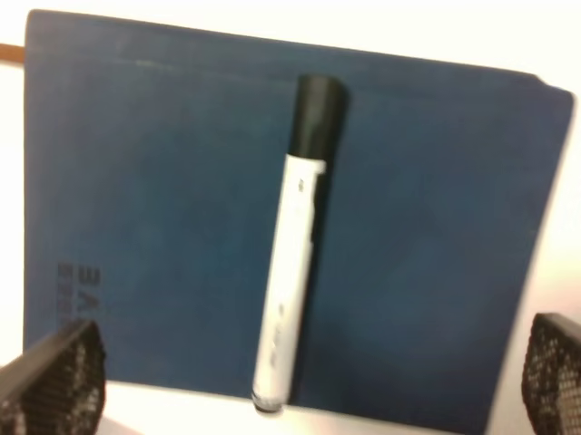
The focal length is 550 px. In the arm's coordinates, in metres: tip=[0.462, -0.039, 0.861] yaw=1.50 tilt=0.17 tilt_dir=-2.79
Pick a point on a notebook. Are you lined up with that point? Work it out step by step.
Notebook: at (158, 124)
Going straight down, the gripper lands at: (317, 235)
Error right in the image ≈ -0.064 m
Error up in the image ≈ 0.045 m
Image right, in the arm's axes = (cos(yaw), sin(yaw)) = (cos(1.50), sin(1.50)) = (0.071, 0.997)
Image up, in the arm's axes = (-sin(yaw), cos(yaw)) = (-0.997, 0.071)
Move = error right × image right + error up × image up = -0.064 × (0.071, 0.997) + 0.045 × (-0.997, 0.071) = (-0.049, -0.061) m
Goal = tip + move = (0.462, -0.039) + (-0.049, -0.061) = (0.413, -0.100) m
Length of the move = √((-0.049)² + (-0.061)²) = 0.078 m
Lined up (within 0.02 m)? 0.078 ≥ 0.02, so no
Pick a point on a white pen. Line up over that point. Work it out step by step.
White pen: at (320, 104)
Going straight down, the gripper lands at: (317, 235)
Error right in the image ≈ 0.001 m
Error up in the image ≈ 0.052 m
Image right, in the arm's axes = (cos(yaw), sin(yaw)) = (cos(1.50), sin(1.50)) = (0.071, 0.997)
Image up, in the arm's axes = (-sin(yaw), cos(yaw)) = (-0.997, 0.071)
Move = error right × image right + error up × image up = 0.001 × (0.071, 0.997) + 0.052 × (-0.997, 0.071) = (-0.052, 0.005) m
Goal = tip + move = (0.462, -0.039) + (-0.052, 0.005) = (0.410, -0.034) m
Length of the move = √((-0.052)² + 0.005²) = 0.052 m
Lined up before moving (within 0.02 m)? 0.052 ≥ 0.02, so no
